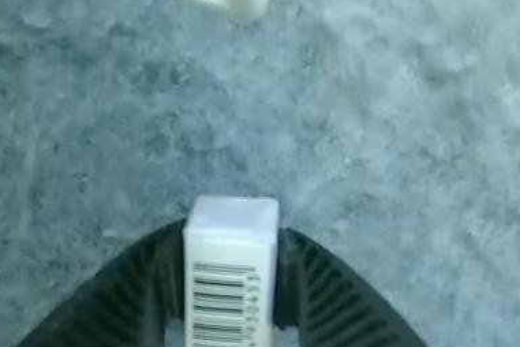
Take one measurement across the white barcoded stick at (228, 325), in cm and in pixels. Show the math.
Actual size ≈ 1.7 cm
Opposite edges: (186, 325), (272, 325)
Size in pixels = 272 - 186 = 86 px
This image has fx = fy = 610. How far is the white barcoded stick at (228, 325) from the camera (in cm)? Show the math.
Depth = focal length × actual size / size in pixels = 610 × 1.7 / 86 = 12.1 cm
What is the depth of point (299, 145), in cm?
15.9
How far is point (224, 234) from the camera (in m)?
0.12
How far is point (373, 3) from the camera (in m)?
0.16
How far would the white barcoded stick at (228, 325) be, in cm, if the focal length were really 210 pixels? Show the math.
Depth = focal length × actual size / size in pixels = 210 × 1.7 / 86 = 4.2 cm
